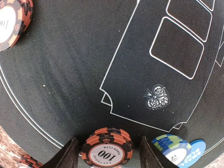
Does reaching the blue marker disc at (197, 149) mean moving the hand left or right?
right
